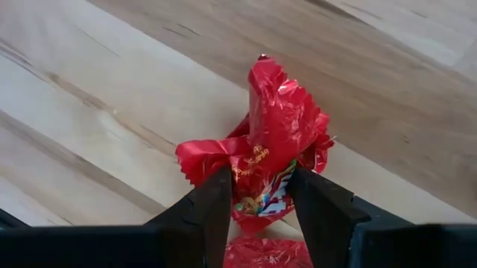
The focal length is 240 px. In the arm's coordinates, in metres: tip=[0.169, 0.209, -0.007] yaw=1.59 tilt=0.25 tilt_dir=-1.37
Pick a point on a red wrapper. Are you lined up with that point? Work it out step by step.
Red wrapper: pixel (279, 140)
Spot straight below the gripper: (266, 174)
Error right in the image ~ 0.005 m
Error up in the image ~ 0.023 m
Image right, in the arm's axes = (cos(yaw), sin(yaw)) = (cos(1.59), sin(1.59)) = (-0.019, 1.000)
Image up, in the arm's axes = (-sin(yaw), cos(yaw)) = (-1.000, -0.019)
Move = error right * image right + error up * image up = 0.005 * (-0.019, 1.000) + 0.023 * (-1.000, -0.019) = (-0.023, 0.005) m
Target = tip + move = (0.169, 0.209) + (-0.023, 0.005) = (0.146, 0.214) m
Length of the move = sqrt((-0.023)**2 + 0.005**2) = 0.024 m
Lined up (within 0.02 m)? 0.024 >= 0.02, so no
